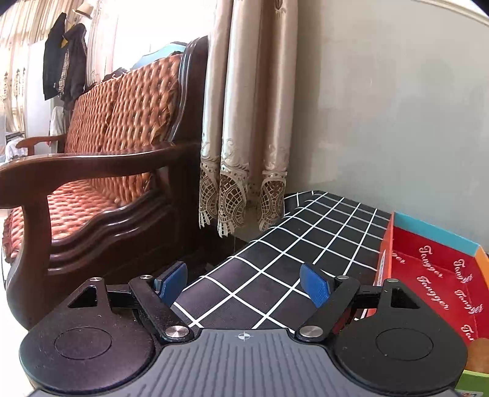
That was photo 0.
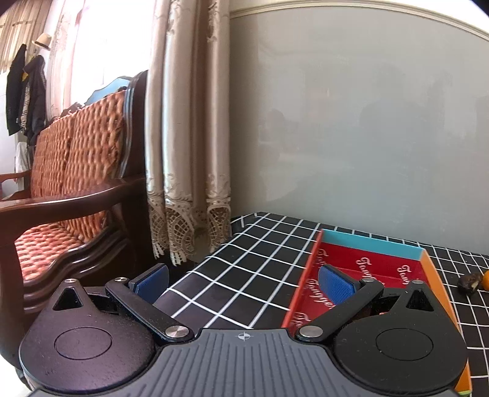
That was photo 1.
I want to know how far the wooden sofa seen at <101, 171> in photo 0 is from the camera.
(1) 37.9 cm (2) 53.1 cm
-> (1) 37.9 cm
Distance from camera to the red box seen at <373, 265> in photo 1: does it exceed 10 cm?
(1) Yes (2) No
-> (1) Yes
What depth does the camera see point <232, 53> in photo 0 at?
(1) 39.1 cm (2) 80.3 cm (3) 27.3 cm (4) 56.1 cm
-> (1) 39.1 cm
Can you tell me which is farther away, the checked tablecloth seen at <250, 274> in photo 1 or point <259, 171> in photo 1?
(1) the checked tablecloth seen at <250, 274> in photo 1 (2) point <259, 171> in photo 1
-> (2) point <259, 171> in photo 1
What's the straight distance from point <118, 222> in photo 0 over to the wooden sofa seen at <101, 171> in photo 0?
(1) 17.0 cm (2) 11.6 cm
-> (1) 17.0 cm
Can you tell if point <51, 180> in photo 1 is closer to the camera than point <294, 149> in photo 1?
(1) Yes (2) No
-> (2) No
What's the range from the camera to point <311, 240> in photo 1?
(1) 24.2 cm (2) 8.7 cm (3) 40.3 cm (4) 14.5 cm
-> (3) 40.3 cm
